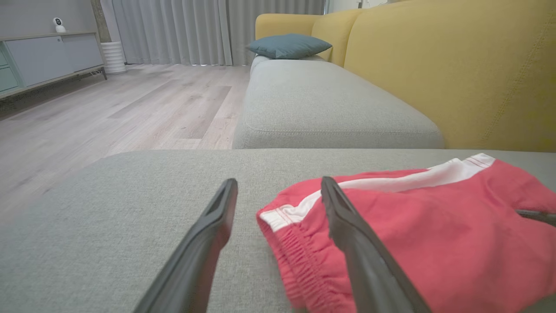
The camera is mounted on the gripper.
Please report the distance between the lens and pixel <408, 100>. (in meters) roughly 0.747 meters
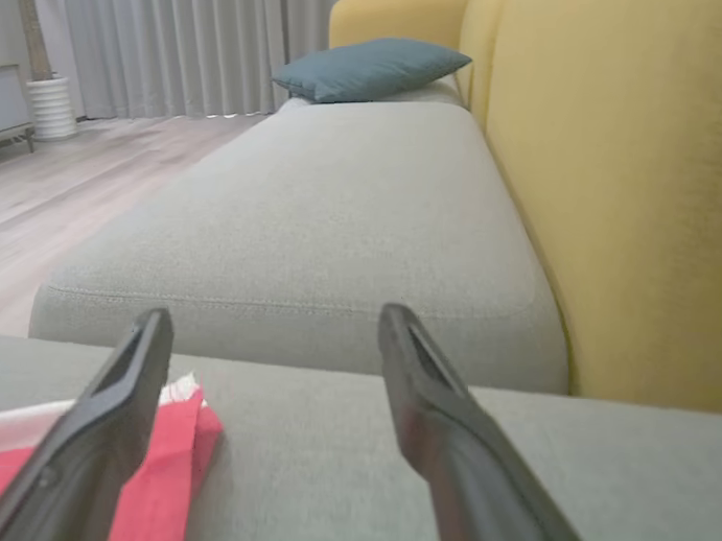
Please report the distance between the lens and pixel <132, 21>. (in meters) roughly 3.452 meters
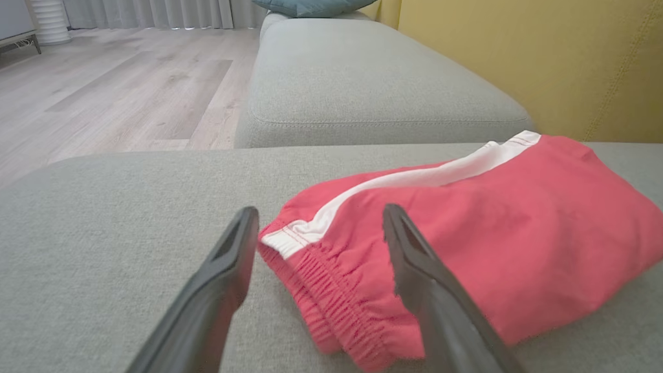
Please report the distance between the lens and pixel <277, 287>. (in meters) roughly 0.195 meters
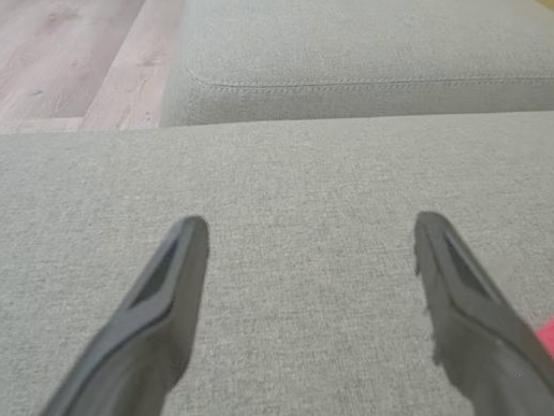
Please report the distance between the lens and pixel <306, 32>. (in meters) roughly 0.600 meters
